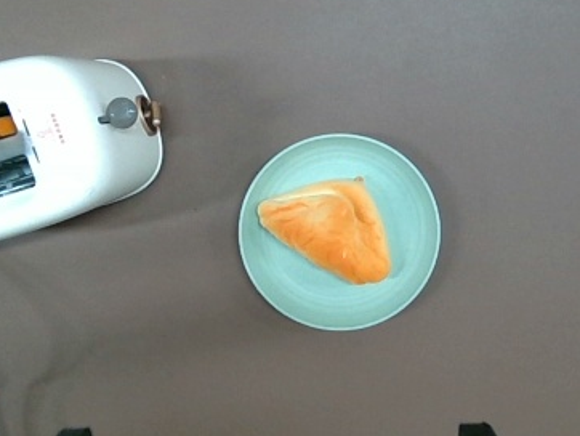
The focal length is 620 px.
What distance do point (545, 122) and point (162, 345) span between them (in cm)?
45.8

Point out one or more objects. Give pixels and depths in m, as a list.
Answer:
- green plate [282,278]: 0.637 m
- cream-white toaster [84,153]: 0.474 m
- toaster button [120,113]: 0.488 m

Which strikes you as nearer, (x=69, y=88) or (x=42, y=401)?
(x=69, y=88)

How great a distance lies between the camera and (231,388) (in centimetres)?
67.4

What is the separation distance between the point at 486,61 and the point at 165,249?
1.228 feet

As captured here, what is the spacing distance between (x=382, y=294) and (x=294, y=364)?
12.5 cm

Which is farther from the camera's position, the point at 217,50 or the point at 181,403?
the point at 181,403

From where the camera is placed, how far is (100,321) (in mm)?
673

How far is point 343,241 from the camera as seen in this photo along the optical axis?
0.586 meters

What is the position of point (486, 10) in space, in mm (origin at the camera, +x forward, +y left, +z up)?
(580, -189, 200)

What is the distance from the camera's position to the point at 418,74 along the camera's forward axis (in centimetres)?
59.6

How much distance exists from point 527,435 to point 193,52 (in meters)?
0.534

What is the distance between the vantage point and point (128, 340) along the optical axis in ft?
2.211

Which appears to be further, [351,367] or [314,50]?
[351,367]

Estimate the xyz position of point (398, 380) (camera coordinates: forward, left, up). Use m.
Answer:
(0.656, -0.116, -0.173)

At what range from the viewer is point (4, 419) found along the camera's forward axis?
0.704 meters

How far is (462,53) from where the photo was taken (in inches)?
23.20

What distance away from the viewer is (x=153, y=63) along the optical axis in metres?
0.618
